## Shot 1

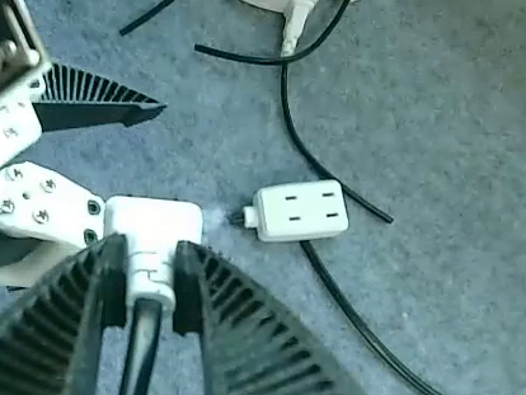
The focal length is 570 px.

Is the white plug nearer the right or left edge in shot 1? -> Left.
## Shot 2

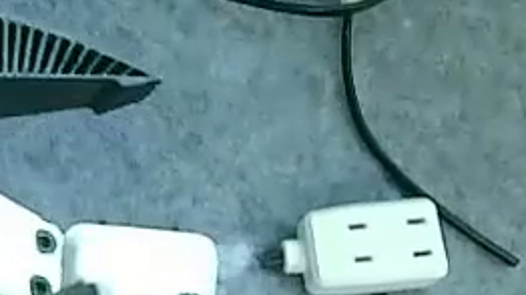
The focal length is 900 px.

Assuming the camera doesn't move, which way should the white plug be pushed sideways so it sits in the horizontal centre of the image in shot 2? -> Right.
